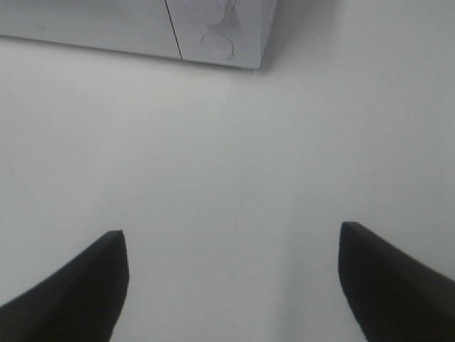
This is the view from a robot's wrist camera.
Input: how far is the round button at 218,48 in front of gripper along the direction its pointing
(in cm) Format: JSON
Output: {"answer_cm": 29.8}
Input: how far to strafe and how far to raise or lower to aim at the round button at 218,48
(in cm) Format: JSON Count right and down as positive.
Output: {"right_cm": -0.4, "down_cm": -4.6}
